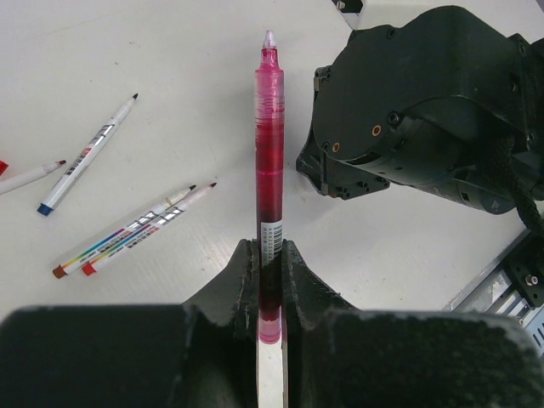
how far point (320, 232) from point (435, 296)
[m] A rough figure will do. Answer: Estimated: 0.16 m.
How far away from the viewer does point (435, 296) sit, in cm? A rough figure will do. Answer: Maybe 37 cm.
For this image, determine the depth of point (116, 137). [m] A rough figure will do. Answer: Approximately 0.30 m.
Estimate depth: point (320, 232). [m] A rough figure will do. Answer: About 0.35 m from the camera.
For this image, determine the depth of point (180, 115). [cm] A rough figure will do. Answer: 33 cm.
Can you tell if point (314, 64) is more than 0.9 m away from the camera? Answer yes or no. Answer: No.
